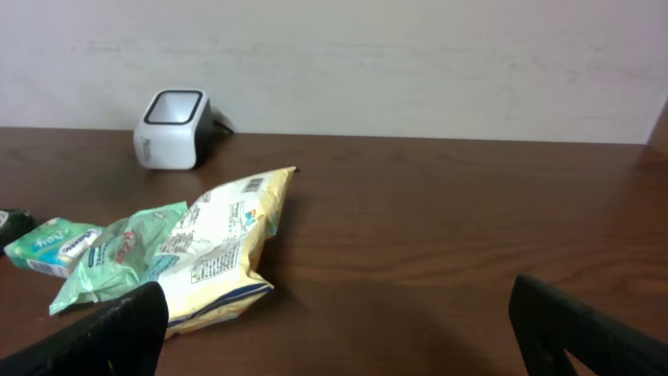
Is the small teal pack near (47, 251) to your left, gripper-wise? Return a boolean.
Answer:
True
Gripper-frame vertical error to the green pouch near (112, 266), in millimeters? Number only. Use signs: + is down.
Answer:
104
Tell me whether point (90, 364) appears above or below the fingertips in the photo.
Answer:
Below
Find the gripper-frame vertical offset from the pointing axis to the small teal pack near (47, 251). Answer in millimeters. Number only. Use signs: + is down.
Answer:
110
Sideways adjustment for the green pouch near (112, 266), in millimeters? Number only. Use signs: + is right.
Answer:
-181
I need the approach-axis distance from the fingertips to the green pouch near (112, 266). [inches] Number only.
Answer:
5.9
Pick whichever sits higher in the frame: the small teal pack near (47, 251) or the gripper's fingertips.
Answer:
The small teal pack near (47, 251)
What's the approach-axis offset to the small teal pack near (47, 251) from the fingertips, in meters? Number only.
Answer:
0.180
